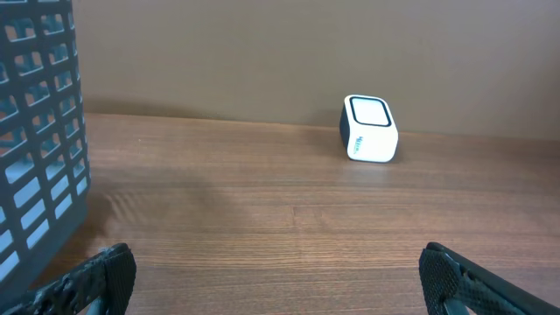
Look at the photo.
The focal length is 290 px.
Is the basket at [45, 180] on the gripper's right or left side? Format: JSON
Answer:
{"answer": "left"}
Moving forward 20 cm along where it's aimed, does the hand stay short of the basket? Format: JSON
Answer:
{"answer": false}
